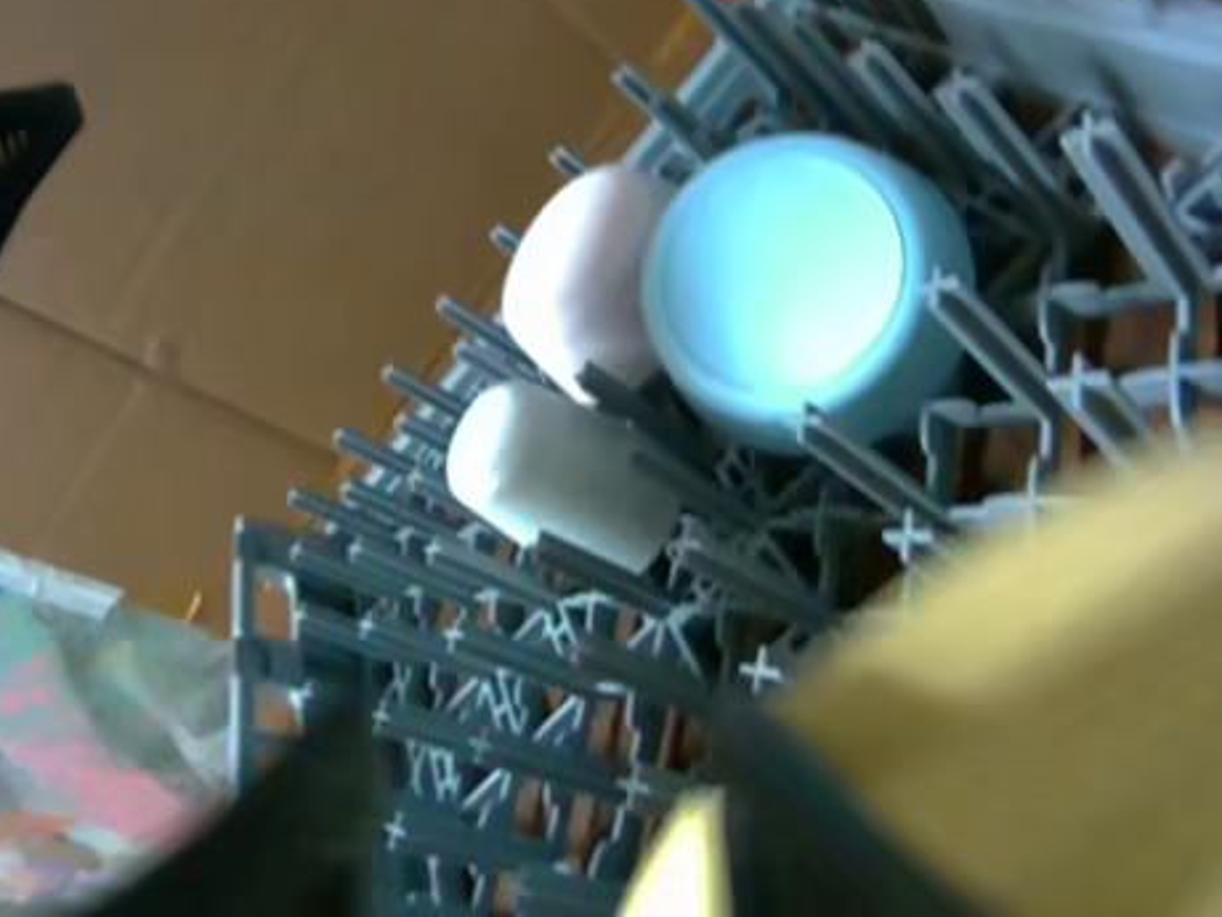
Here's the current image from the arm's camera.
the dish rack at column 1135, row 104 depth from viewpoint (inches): 11.4
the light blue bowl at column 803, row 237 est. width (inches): 3.9
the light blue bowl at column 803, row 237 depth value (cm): 28.5
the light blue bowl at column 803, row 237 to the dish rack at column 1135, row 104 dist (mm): 125
